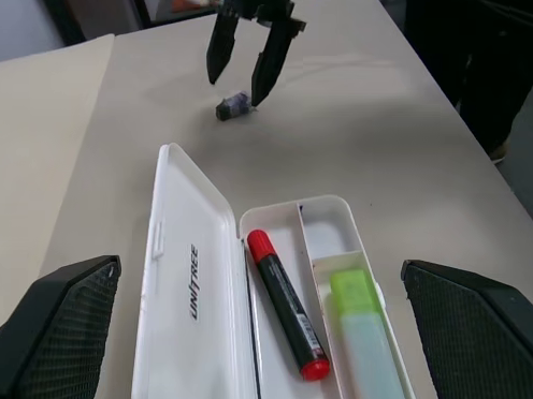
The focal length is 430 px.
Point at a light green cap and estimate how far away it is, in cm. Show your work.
Position in the image: (353, 287)
Edges: (333, 296), (374, 288)
Size in pixels = sqrt((374 - 333)^2 + (296 - 288)^2) = 42 px
True size: about 2.5 cm
Depth = focal length * true size / size in pixels = 430 * 2.5 / 42 = 25.6 cm
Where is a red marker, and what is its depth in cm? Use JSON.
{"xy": [312, 359], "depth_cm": 22.8}
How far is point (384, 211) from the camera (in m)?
0.296
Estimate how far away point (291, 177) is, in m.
0.342
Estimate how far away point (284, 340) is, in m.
0.251
